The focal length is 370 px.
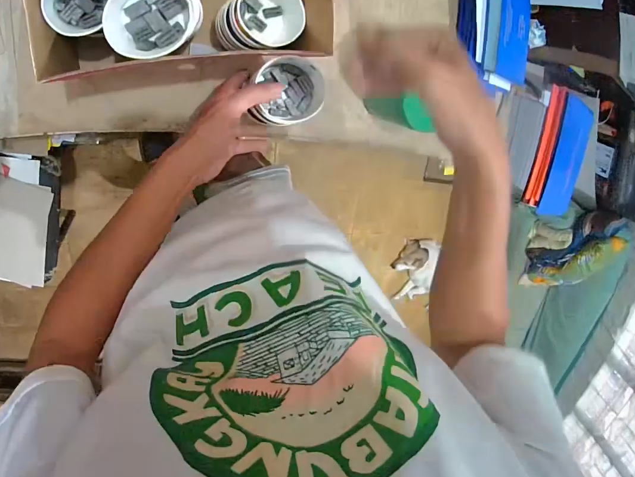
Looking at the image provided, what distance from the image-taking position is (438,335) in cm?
40.1

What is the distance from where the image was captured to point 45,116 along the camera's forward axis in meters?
0.40

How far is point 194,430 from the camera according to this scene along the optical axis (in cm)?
19.2

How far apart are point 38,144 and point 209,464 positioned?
0.78 meters

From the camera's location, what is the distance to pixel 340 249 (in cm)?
34.3

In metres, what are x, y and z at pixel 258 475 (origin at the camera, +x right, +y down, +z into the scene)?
(-0.025, 0.132, 0.173)

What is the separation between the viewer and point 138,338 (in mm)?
281

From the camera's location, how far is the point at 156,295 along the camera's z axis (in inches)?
12.03

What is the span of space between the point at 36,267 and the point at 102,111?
62.6 cm

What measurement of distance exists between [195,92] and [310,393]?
0.45 meters

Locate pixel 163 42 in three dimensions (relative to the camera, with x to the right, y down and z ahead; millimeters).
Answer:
(-139, -197, 301)

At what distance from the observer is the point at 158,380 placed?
9.05 inches

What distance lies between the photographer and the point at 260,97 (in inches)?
14.06

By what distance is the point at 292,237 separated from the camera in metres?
0.33

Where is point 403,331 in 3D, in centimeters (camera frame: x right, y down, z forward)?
(7.6, 7.7, 30.2)
